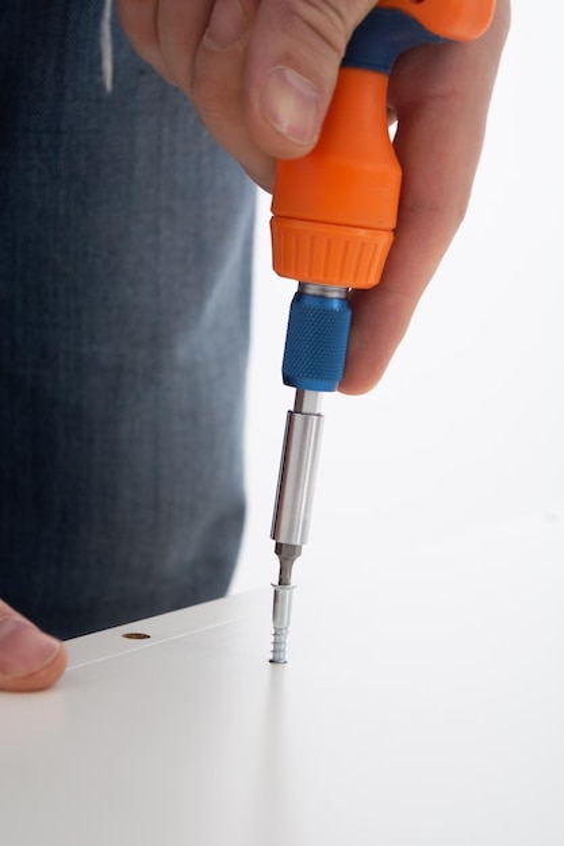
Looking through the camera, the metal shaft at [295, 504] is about 47.5 cm away.
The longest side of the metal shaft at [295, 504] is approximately 7.1 cm.
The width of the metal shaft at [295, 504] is 0.9 cm.
